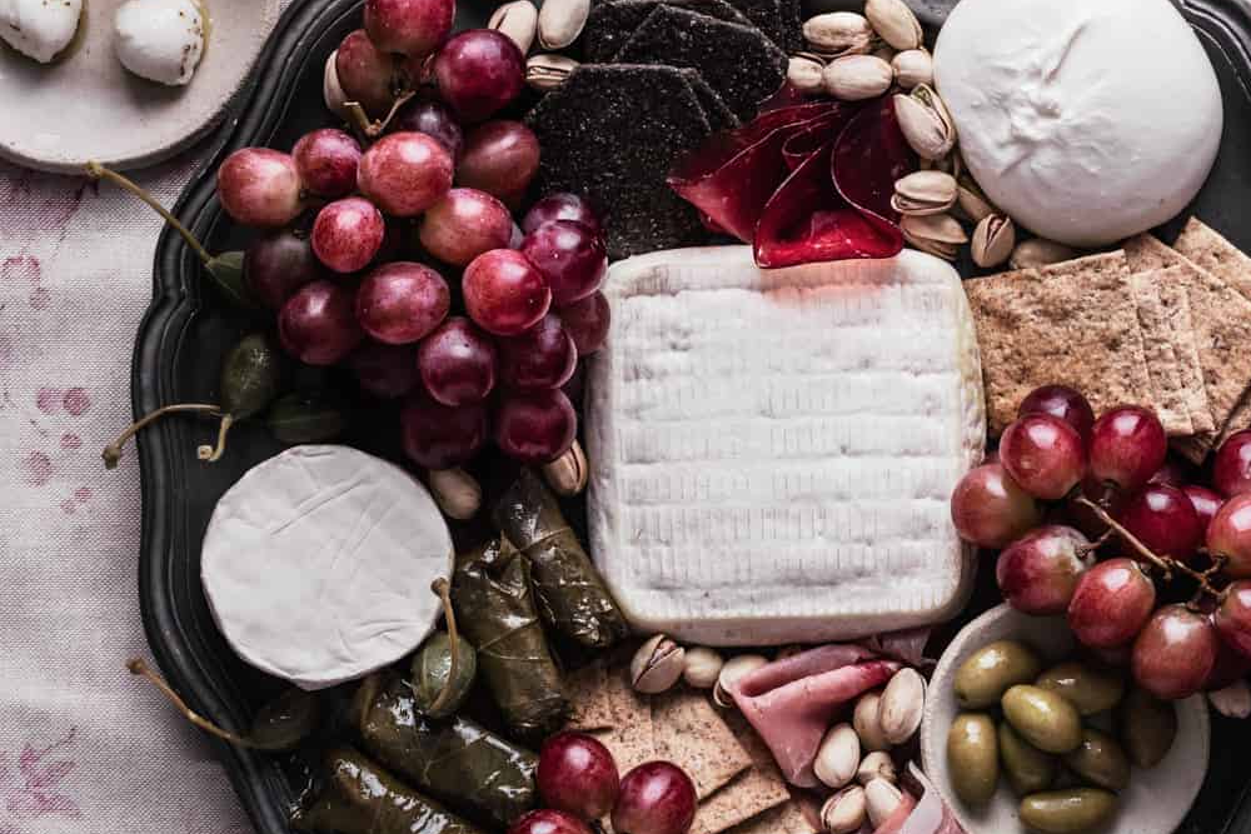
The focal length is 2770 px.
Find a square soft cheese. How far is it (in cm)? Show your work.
Location: (783, 443)
Opposite edges: (647, 630), (923, 255)
Size in the image = sqrt((923 - 647)^2 + (630 - 255)^2) = 466 px
Real size ≈ 12.9 cm
Depth = focal length * real size / size in the image = 2770 * 12.9 / 466 = 76.7 cm
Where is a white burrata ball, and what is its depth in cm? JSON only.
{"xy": [1080, 96], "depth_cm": 74.0}
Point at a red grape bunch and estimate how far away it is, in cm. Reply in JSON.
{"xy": [427, 239], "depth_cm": 72.8}
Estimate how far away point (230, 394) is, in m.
0.751
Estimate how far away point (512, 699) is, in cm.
75.0
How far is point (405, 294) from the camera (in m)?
0.716
